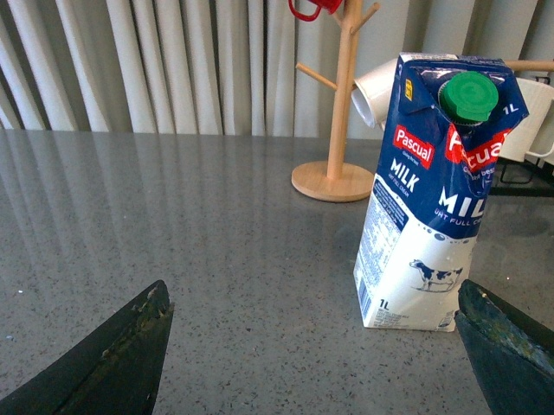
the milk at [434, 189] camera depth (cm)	21
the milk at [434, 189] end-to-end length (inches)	8
